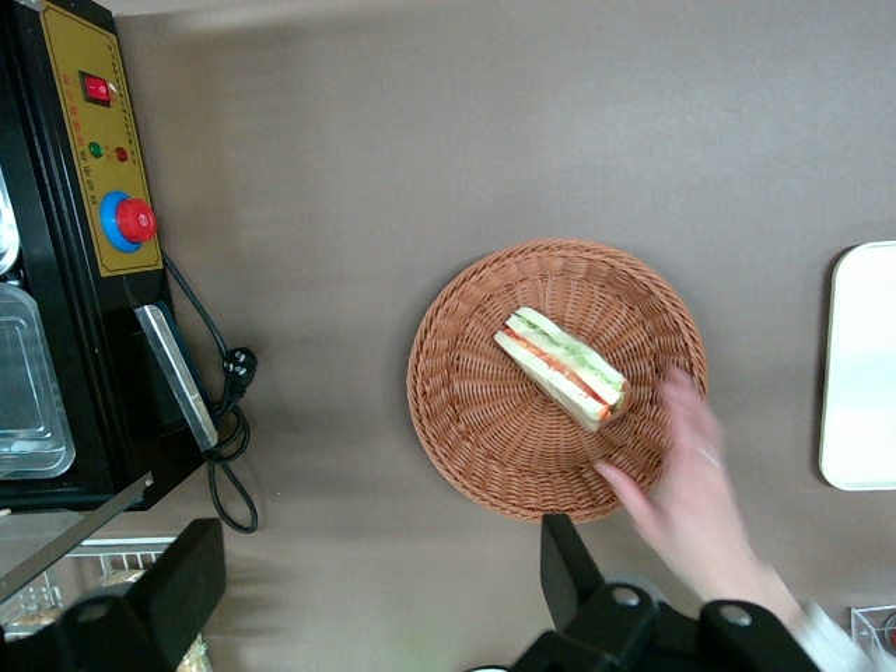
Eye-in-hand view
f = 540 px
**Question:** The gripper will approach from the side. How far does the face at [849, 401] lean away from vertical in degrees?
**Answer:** 89

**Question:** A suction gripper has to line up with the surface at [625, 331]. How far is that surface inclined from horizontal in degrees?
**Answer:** 2

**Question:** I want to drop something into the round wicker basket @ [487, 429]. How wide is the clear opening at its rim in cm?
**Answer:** 27.1

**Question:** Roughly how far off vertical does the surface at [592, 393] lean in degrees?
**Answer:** 51

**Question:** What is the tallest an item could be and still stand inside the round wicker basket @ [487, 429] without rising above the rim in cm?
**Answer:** 4.3

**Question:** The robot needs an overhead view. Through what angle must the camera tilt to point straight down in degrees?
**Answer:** 13

